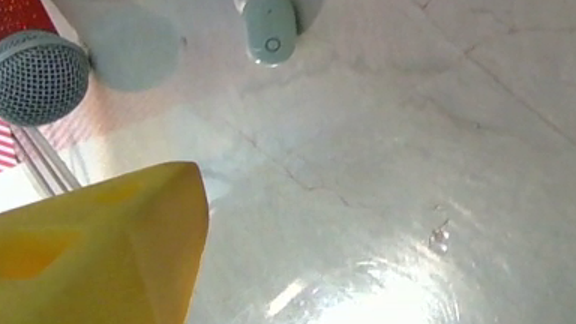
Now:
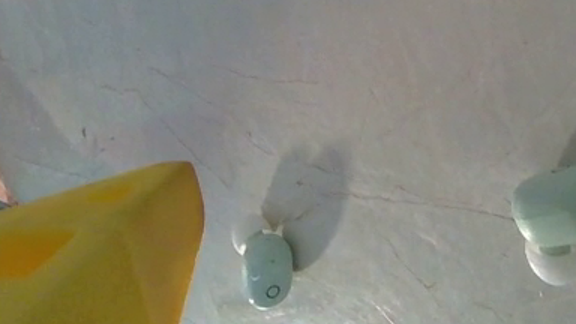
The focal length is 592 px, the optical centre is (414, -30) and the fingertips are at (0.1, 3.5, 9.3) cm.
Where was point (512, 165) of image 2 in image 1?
out of view
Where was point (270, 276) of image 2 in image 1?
[269, 29]
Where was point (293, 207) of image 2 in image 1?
out of view
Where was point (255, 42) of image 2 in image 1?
out of view
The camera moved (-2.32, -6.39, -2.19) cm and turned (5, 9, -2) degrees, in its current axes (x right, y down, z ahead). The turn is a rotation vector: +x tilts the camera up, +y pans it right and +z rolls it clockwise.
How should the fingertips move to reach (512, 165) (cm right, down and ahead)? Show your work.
In image 1: out of view, so can't triangulate
Depth by eye ≈ 13.6 cm
Right of the camera = (x - centre x) * depth / focal length = (512 - 414) * 13.6 / 592 = 2.3 cm
Down from the camera = (y - centre y) * depth / focal length = (165 - (-30)) * 13.6 / 592 = 4.5 cm
From the fingertips = (right, down, depth) - fingertips = (2.3, 4.5, 13.6) - (0.1, 3.5, 9.3) = (2.2, 1.0, 4.3) cm
Between the fingers? no
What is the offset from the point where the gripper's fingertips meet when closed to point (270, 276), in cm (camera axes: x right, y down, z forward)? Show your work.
In image 1: (269, 29)
Lens distortion: small
Without the rotation = (269, 29) rotated by (-5, -9, 2) degrees = (160, 79)
Shift in y = 79 - 276 = -197 px
Pixels from centre = 79 - (-30) = 109 px
Depth = (focal length * move down - pixels from centre * move ahead) / shift = (592 * (-6.39) - 109 * (-2.19)) / (-197) = (-3782.88 - (-238.71)) / (-197) = -3544.17 / (-197) = 18.0 cm
Right of the camera = (x - centre x) * depth / focal length = (270 - 414) * 18.0 / 592 = -4.4 cm
Down from the camera = (y - centre y) * depth / focal length = (276 - (-30)) * 18.0 / 592 = 9.3 cm
From the fingertips = (right, down, depth) - fingertips = (-4.4, 9.3, 18.0) - (0.1, 3.5, 9.3) = (-4.5, 5.8, 8.7) cm
Between the fingers? no
